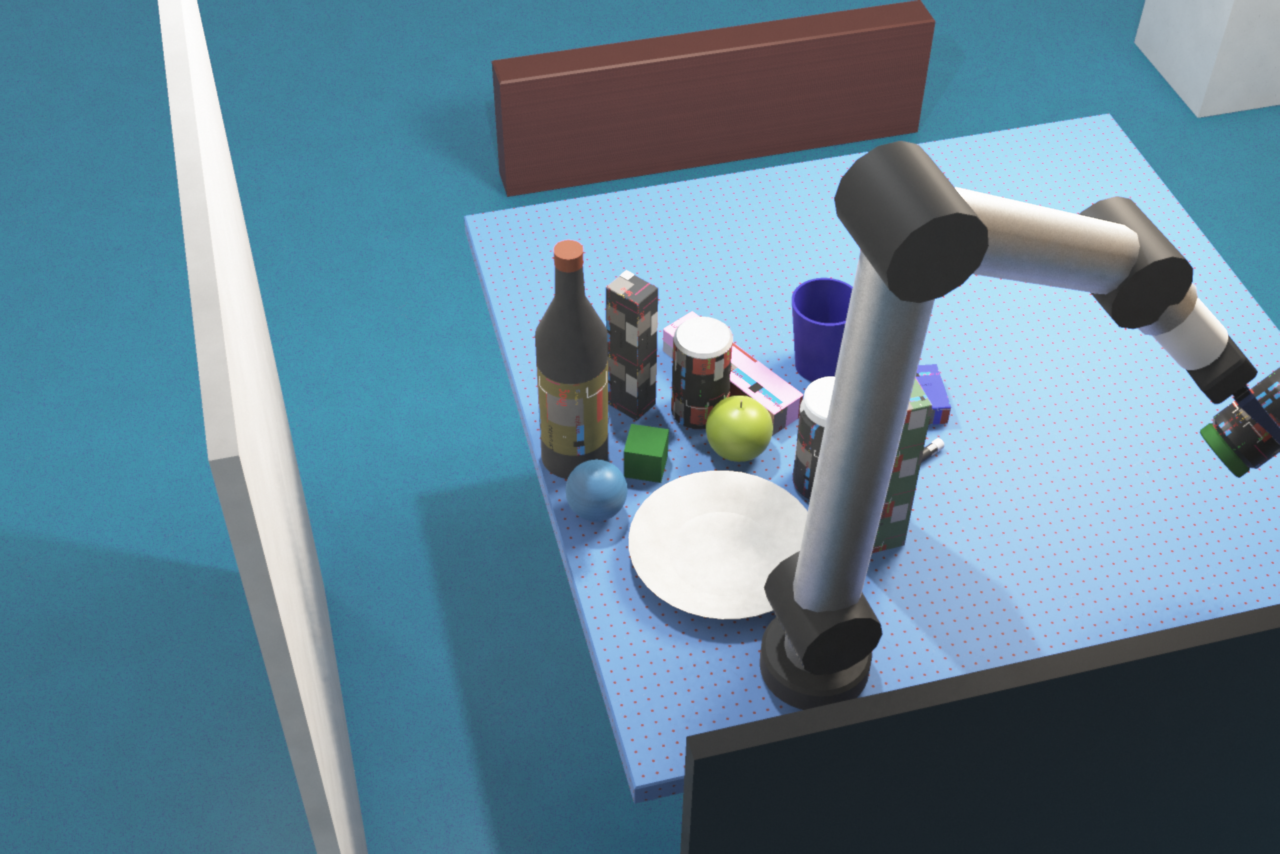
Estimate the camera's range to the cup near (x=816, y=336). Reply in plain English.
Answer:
Seen from the camera, the cup near (x=816, y=336) lies at a depth of 184 cm.
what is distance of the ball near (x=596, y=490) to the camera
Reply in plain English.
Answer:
The ball near (x=596, y=490) is at a depth of 170 cm.
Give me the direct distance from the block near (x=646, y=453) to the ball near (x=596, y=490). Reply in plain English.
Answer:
The straight-line distance between the block near (x=646, y=453) and the ball near (x=596, y=490) is 9 cm.
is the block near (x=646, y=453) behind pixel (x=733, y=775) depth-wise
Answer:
yes
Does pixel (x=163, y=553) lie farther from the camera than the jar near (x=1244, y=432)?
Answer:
yes
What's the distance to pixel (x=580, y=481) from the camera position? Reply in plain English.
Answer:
From the viewpoint of this photo, pixel (x=580, y=481) is 171 cm away.
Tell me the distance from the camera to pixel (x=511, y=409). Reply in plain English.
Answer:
The camera depth at pixel (x=511, y=409) is 286 cm.
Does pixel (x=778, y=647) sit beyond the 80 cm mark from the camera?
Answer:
yes
